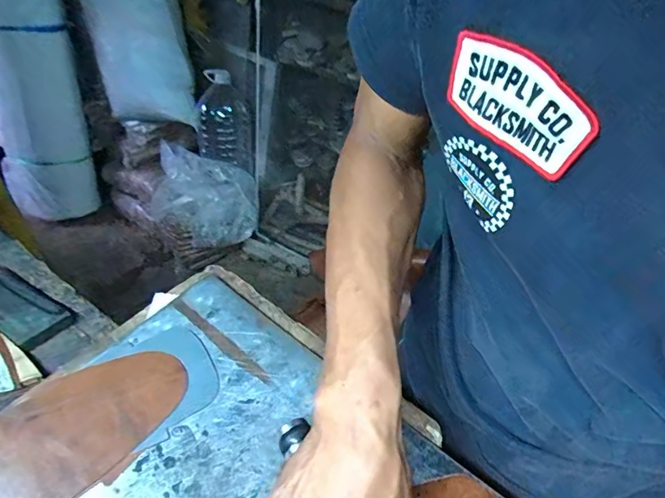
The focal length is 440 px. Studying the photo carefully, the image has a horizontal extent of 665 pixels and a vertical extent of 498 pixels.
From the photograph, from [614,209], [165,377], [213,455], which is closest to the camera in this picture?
[614,209]

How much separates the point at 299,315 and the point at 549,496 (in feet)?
4.39

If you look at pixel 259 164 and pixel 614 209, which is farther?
pixel 259 164

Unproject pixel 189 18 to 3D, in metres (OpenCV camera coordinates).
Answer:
(-0.484, -0.794, 1.596)

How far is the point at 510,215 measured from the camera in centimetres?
23.2

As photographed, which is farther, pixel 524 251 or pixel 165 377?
pixel 165 377

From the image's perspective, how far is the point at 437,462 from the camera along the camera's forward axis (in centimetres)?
36.5

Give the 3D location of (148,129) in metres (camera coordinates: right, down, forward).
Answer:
(-0.684, -0.450, 1.758)

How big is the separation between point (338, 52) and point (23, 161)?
4.173 ft

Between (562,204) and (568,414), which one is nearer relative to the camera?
(562,204)

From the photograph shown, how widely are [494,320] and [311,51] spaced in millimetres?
1494

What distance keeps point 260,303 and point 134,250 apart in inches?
60.15

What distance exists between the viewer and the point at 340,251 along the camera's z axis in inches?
13.64

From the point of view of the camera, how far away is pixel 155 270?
6.024 ft

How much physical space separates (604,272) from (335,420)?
0.595ft

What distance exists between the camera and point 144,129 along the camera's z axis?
69.01 inches

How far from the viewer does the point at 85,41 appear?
1.78 metres

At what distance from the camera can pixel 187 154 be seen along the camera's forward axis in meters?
1.69

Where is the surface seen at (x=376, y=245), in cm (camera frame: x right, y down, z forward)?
(3.4, -0.3, 33.6)

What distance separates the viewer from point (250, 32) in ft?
5.32

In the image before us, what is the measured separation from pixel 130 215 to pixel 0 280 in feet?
4.68

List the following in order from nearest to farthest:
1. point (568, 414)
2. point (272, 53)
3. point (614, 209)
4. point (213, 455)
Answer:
point (614, 209) → point (568, 414) → point (213, 455) → point (272, 53)

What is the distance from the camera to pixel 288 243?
1823mm
